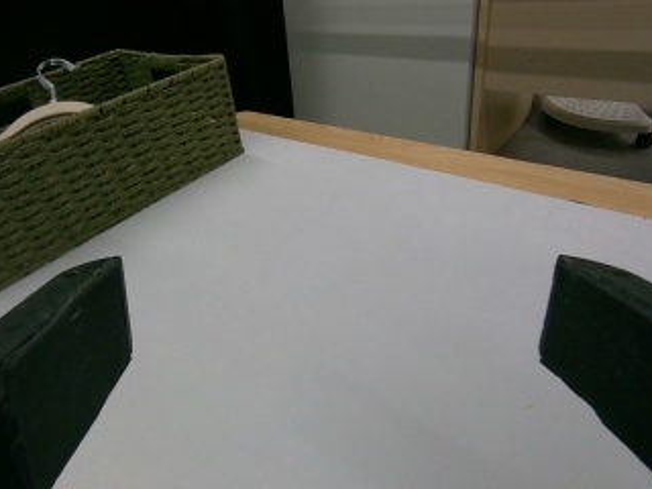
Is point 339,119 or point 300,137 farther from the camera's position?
point 339,119

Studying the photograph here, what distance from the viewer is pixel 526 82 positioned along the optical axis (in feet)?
4.546

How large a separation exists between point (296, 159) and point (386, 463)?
38.2cm

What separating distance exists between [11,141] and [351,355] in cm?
34.1

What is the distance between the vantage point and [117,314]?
85mm

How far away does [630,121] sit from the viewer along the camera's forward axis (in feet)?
5.343

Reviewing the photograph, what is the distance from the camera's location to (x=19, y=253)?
1.296 ft

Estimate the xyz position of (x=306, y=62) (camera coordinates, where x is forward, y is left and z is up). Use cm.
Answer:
(169.4, 7.6, 70.0)

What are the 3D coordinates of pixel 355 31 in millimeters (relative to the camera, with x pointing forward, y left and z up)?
(1539, -100, 738)

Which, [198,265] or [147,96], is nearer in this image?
[198,265]

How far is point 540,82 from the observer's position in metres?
1.361

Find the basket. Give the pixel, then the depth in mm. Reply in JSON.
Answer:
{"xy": [68, 161], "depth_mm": 406}

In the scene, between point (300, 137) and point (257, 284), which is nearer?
point (257, 284)

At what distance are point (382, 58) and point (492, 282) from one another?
54.66 inches

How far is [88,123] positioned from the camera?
0.411 meters

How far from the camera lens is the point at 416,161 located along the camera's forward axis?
54.1 centimetres

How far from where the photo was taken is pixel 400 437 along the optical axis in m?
0.246

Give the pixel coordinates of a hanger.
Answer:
(31, 121)

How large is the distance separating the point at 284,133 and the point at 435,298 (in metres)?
0.398
